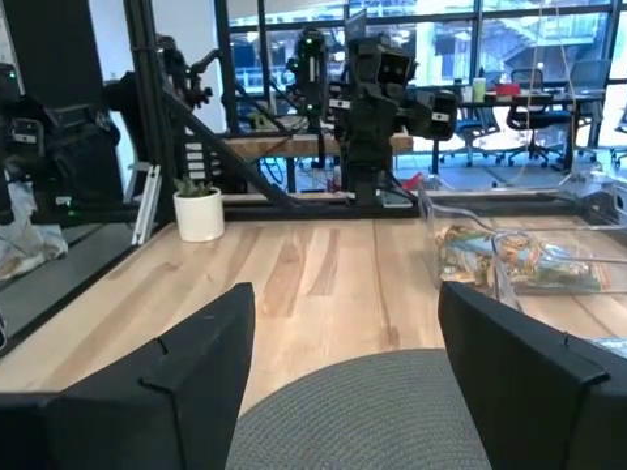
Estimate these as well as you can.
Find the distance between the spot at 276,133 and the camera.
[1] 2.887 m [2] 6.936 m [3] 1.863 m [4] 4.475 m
[3]
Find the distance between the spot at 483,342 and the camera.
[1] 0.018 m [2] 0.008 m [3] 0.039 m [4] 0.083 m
[4]
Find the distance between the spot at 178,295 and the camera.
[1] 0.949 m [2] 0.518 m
[2]
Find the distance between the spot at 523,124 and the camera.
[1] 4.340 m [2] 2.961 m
[1]
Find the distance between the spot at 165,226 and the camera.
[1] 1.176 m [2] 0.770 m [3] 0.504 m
[2]
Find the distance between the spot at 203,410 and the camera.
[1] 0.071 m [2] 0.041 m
[1]
